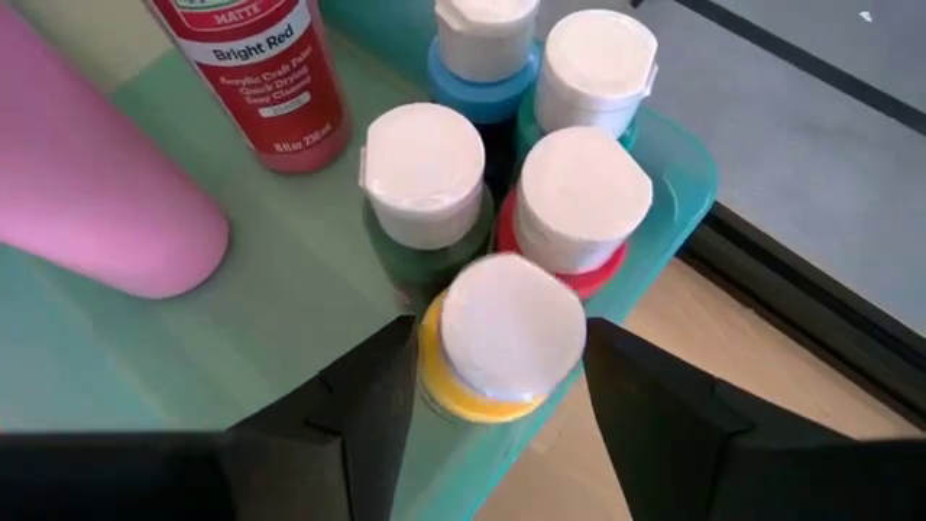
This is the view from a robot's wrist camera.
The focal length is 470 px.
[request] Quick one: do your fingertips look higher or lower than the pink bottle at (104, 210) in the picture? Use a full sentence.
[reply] In the picture, the fingertips appear lower than the pink bottle at (104, 210).
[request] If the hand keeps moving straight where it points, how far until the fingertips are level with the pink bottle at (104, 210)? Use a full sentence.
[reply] Projected onto the approach axis, the distance from the fingertips to the pink bottle at (104, 210) comes to 34 mm.
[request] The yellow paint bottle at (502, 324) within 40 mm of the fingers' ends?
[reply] Yes
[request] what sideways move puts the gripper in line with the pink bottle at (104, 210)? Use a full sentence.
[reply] Laterally, the pink bottle at (104, 210) lies away from the gripper tips by 113 mm to the left.
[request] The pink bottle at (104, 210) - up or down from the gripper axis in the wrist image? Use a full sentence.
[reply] As shown by the wrist cam, the gripper reaches the pink bottle at (104, 210) in aim by moving up.
